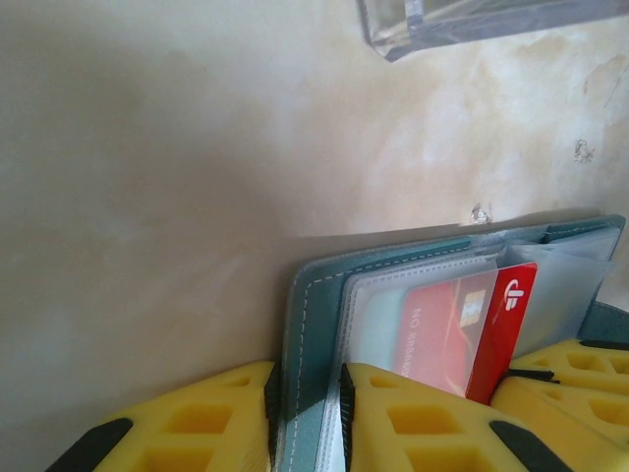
Prompt: If the photo were mistakenly rotated 180 degrees and then flipped left-to-right, which side of centre would the tray at x=472, y=20 be on, right or left?
Response: Right.

Prompt: Would the tray at x=472, y=20 be left of centre in a horizontally flipped copy of this image?
Response: Yes.

